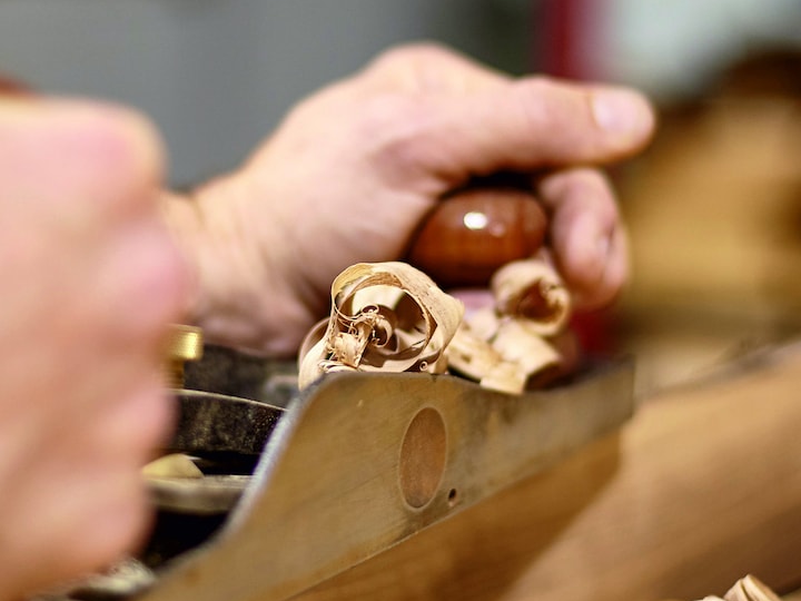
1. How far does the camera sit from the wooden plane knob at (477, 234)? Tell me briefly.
The wooden plane knob at (477, 234) appears at a camera distance of 19.3 in.
